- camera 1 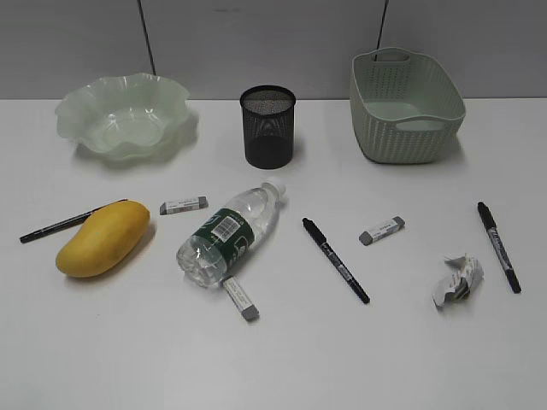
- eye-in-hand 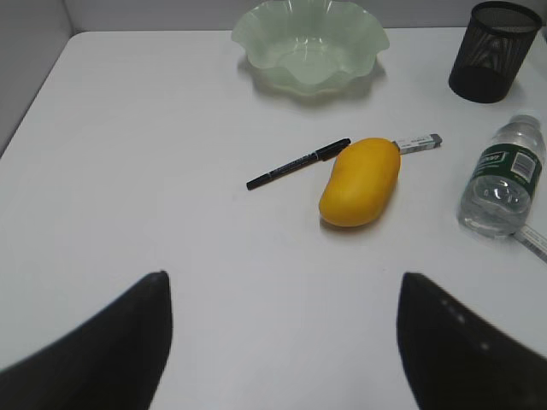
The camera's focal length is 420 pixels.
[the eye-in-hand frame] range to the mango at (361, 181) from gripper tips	11.6 in
